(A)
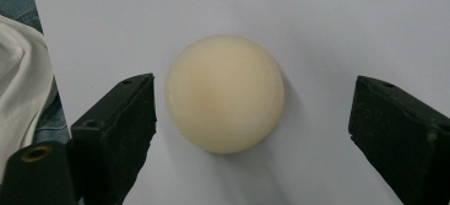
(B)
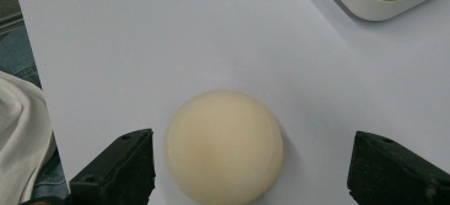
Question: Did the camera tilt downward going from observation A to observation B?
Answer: no

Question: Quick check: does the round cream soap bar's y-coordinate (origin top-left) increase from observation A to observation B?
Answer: yes

